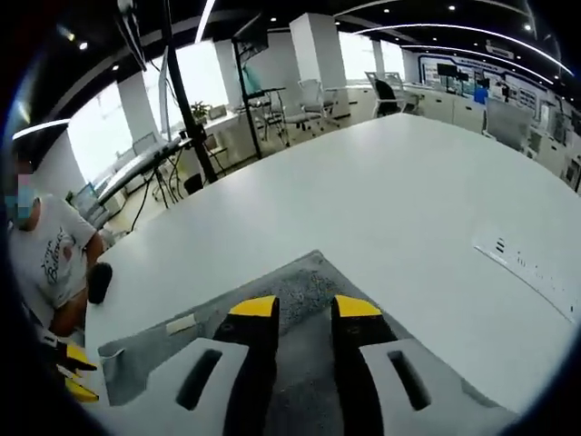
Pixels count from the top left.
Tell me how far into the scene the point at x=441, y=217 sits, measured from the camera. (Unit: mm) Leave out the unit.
198
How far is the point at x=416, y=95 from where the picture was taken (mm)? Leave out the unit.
1843
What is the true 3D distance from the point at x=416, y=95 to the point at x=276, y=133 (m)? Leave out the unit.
2.268
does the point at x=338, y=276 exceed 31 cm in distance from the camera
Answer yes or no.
No
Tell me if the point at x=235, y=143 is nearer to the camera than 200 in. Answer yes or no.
Yes
